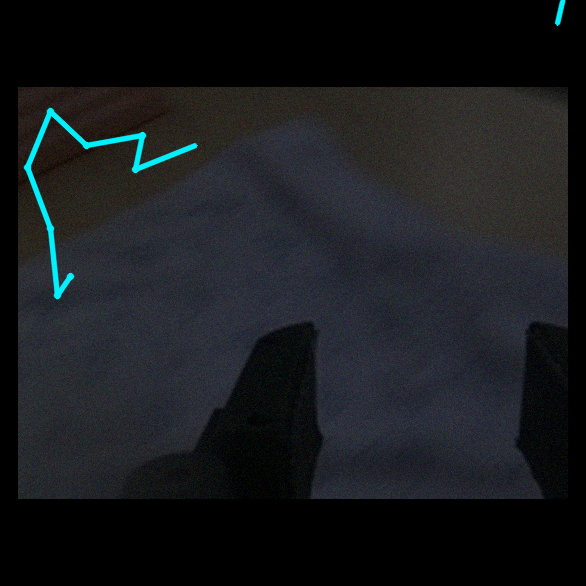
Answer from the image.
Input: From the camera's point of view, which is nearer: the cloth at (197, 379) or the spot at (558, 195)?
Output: cloth at (197, 379)
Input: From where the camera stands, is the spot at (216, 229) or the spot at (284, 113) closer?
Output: spot at (216, 229)
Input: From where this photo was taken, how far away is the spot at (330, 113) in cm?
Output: 47.8
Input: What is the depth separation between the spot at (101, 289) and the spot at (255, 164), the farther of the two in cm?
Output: 7.4
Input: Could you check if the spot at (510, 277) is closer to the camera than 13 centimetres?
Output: no
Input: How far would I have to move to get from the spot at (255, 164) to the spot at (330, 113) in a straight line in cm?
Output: 8.2
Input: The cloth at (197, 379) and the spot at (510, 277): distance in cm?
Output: 17.1
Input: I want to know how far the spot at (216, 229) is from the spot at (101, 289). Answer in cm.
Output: 7.6
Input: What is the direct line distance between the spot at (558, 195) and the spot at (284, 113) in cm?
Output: 22.1
